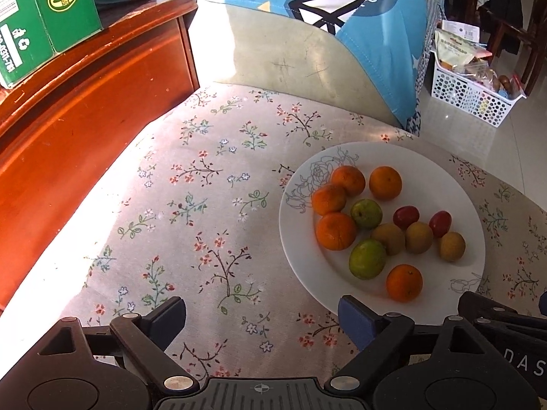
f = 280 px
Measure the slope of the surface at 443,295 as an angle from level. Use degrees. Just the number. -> 17
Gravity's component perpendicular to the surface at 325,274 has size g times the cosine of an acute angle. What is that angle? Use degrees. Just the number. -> 14
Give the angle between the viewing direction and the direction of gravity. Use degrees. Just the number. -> 36
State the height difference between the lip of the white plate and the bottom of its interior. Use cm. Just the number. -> 1
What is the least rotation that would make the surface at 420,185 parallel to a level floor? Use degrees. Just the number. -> 12
